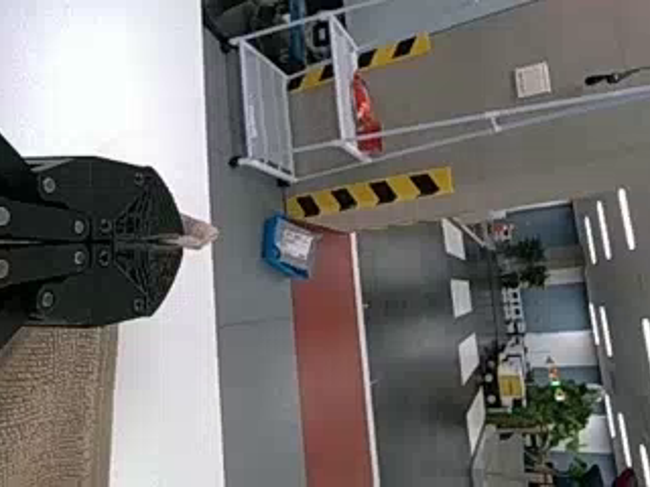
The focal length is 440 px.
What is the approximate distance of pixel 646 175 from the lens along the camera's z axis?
1963mm

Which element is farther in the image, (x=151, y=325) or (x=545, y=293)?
(x=545, y=293)

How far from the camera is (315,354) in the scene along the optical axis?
229.5cm

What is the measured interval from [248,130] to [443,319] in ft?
14.083

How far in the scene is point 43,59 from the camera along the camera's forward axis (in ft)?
0.894

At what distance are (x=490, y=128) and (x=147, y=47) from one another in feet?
4.971

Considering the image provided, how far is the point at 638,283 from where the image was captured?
713.5cm

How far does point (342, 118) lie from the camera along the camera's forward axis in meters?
1.686

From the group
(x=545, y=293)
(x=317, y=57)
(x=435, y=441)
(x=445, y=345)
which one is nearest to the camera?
(x=317, y=57)

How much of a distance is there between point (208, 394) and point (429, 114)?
5.809ft

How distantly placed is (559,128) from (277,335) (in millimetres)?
1430

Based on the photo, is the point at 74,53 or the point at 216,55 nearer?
the point at 74,53

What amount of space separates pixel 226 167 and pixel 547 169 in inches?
50.54

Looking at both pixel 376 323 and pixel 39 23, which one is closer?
pixel 39 23

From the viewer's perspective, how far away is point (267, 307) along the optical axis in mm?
1905

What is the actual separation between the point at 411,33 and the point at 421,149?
594mm

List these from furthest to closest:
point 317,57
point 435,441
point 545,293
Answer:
point 545,293 → point 435,441 → point 317,57

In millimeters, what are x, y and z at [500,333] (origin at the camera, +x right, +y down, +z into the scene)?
(4691, 2416, 11680)

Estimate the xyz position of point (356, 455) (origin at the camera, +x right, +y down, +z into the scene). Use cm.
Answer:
(18.5, 124.6, 257.5)

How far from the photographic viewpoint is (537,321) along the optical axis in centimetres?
1322.1

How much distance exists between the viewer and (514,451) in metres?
8.504

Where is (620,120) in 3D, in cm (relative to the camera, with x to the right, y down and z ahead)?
(107.7, -44.8, 157.6)

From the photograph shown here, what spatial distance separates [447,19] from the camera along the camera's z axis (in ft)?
6.203
